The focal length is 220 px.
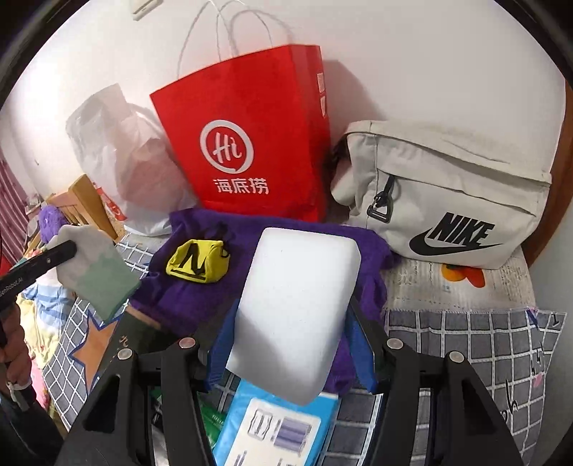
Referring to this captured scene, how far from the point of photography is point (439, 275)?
25.7 centimetres

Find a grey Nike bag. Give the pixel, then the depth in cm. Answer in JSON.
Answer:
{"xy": [452, 201], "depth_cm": 20.3}

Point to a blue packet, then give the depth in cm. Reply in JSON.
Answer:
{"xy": [272, 430], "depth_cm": 12.7}

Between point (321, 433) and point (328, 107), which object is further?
point (328, 107)

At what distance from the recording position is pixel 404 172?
0.221 meters

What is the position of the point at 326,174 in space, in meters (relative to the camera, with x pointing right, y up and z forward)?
(0.060, 0.088, 0.320)

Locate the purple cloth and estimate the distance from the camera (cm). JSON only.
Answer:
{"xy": [186, 294], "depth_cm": 30.2}

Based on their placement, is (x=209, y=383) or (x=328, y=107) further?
(x=328, y=107)

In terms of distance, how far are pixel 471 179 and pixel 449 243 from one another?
0.088 metres

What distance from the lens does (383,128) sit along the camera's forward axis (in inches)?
8.34

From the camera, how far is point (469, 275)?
239mm

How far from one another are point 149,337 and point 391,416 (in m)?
0.264

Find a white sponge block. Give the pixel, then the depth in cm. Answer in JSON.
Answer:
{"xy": [297, 312], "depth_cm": 8.8}

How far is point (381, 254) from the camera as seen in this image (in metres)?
0.249

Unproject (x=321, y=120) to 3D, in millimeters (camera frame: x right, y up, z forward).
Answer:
(48, 156, 274)

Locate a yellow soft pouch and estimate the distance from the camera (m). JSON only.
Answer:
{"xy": [199, 262], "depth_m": 0.319}

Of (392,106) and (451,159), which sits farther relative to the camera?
(392,106)

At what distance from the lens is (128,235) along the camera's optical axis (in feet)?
1.462

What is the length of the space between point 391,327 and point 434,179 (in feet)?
0.586

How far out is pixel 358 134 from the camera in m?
0.235

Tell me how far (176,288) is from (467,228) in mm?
425

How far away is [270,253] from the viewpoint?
0.344ft
